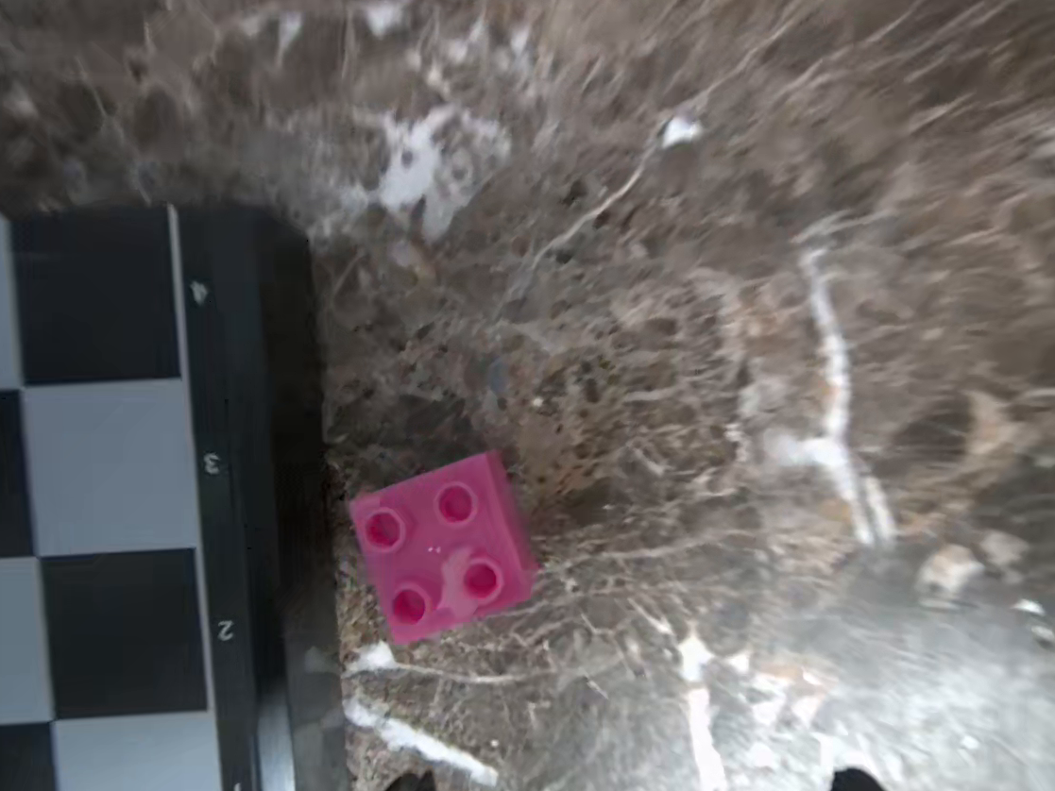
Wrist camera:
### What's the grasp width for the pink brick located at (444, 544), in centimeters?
approximately 3.4 centimeters

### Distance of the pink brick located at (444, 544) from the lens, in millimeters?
approximately 136 millimeters

